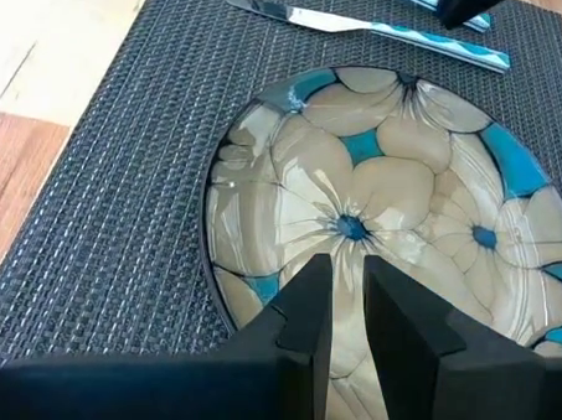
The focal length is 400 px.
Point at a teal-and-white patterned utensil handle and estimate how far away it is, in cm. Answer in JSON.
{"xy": [469, 52], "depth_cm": 32.1}
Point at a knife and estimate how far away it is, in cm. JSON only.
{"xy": [328, 22], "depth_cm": 30.4}
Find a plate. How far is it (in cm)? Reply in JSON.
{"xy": [366, 166], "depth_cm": 23.7}
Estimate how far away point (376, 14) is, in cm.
32.6
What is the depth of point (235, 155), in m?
0.20
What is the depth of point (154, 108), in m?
0.23
